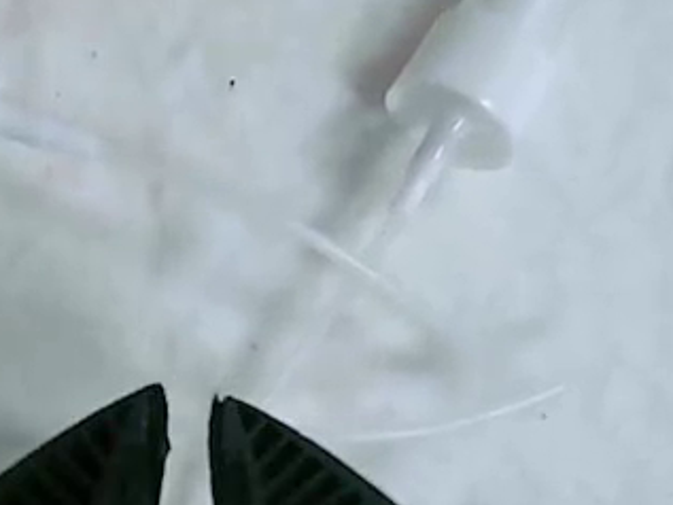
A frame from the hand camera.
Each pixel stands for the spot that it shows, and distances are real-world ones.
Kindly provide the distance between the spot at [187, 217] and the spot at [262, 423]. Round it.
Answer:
Approximately 5 centimetres.
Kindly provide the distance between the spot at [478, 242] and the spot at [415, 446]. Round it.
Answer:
Approximately 4 centimetres.
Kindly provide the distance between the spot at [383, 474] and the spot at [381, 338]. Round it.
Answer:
Approximately 2 centimetres.
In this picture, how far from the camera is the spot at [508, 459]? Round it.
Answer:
Around 17 centimetres.
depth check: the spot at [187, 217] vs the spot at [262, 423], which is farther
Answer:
The spot at [187, 217] is more distant.
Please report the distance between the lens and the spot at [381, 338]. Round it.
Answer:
I'd say 16 centimetres.
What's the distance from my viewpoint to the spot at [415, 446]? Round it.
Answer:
Roughly 16 centimetres.
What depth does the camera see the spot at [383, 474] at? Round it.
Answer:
About 16 centimetres.
